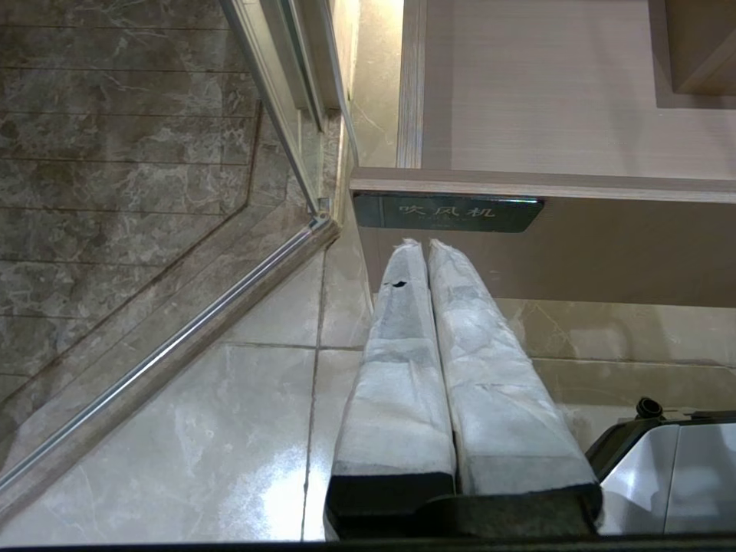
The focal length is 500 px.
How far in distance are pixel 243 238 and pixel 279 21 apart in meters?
0.302

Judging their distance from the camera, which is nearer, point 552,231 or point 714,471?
point 552,231

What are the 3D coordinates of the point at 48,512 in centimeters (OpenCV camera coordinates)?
(-41.0, 30.4, 64.2)

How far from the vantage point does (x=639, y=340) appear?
67.0cm

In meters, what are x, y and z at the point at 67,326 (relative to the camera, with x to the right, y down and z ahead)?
(-0.411, 0.070, 0.688)

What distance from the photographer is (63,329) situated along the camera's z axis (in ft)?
2.255

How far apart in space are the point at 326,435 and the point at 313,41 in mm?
491

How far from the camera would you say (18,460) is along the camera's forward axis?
0.637 metres

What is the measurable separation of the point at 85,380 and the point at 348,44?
589mm

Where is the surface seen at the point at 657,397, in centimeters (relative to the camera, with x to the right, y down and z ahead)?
(38.7, 16.3, 65.0)

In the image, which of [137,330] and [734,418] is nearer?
[734,418]

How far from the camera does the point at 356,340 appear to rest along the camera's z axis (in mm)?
684

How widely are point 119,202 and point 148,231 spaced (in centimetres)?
6.7

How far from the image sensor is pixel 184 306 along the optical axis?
2.214ft

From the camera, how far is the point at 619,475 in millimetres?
409

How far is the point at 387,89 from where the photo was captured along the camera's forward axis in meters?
0.788

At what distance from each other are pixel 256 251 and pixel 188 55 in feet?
1.184

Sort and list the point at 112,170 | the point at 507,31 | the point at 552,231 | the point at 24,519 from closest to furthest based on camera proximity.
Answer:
the point at 552,231 < the point at 507,31 < the point at 24,519 < the point at 112,170

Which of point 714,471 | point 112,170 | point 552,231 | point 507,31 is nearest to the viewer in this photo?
point 552,231

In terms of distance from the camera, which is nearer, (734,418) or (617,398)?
(734,418)

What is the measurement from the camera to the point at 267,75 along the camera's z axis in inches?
18.77

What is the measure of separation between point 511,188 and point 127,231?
63.5 centimetres

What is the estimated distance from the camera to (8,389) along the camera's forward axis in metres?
0.675
